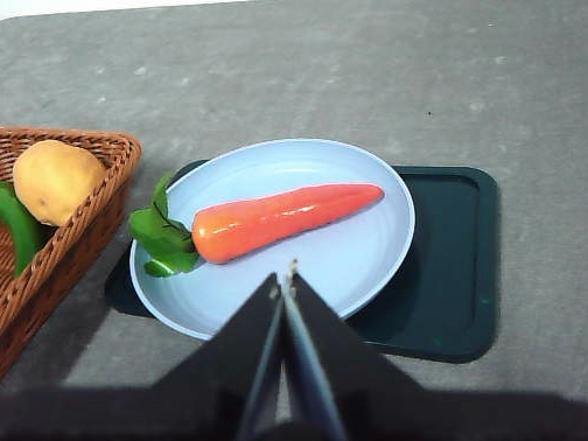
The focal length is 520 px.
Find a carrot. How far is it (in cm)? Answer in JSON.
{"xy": [229, 230], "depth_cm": 35.6}
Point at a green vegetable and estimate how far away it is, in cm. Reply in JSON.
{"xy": [161, 236], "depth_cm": 34.7}
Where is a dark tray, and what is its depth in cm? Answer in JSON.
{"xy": [435, 309], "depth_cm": 32.1}
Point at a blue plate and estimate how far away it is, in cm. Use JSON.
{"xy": [348, 257], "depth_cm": 35.9}
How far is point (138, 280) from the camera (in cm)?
34.8
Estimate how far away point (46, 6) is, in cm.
91.2
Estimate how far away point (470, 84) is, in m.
0.503
